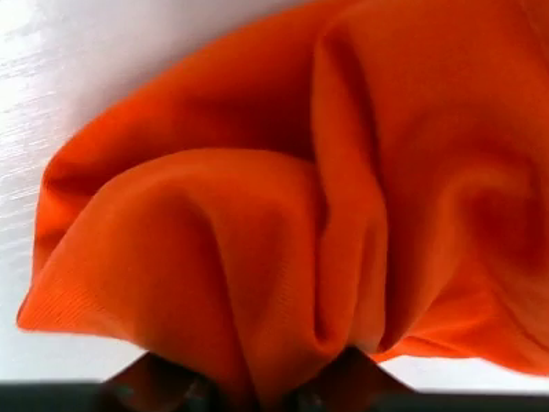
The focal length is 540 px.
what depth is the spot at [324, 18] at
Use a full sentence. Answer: The camera sees the spot at [324, 18] at a depth of 0.110 metres.
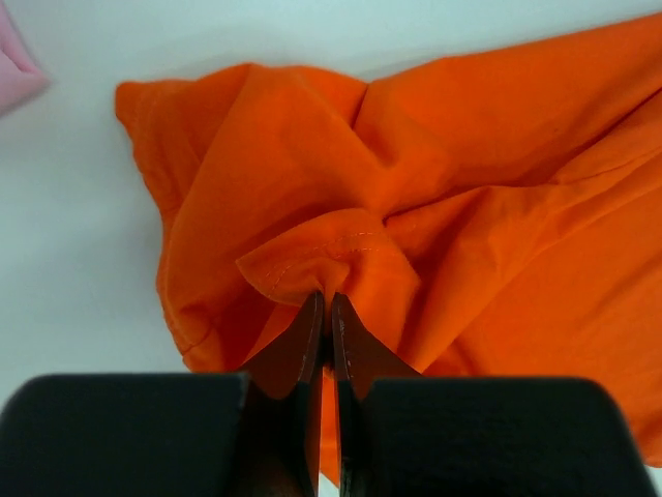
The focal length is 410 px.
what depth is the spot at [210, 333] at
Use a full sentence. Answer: The camera sees the spot at [210, 333] at a depth of 0.173 metres.
